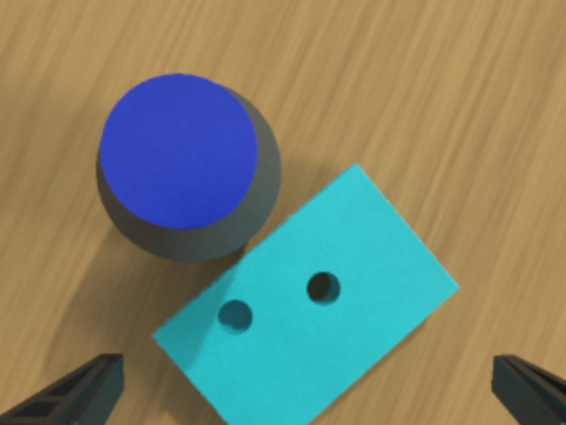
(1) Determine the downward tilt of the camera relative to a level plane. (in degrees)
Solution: 83°
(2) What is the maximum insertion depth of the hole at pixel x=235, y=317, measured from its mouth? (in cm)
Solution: 1.0 cm
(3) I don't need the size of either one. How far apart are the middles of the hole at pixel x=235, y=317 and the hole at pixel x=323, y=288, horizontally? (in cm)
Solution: 3.1 cm
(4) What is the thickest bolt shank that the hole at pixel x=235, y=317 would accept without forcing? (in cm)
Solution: 1.2 cm
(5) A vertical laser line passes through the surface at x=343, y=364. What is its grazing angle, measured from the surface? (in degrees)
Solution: 90°
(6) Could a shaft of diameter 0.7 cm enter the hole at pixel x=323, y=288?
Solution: yes
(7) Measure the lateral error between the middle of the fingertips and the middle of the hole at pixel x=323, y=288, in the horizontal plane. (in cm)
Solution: 2.1 cm
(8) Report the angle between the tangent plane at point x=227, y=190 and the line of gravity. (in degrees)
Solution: 90°
